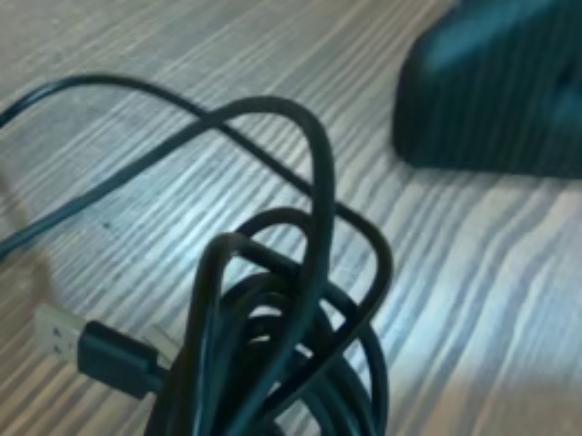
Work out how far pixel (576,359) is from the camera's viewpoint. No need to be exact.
33 cm
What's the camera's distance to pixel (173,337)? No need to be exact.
23 cm
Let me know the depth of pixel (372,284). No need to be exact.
27 cm
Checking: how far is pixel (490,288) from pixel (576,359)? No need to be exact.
5 cm
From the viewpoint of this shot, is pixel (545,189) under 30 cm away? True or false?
false
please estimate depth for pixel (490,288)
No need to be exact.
32 cm
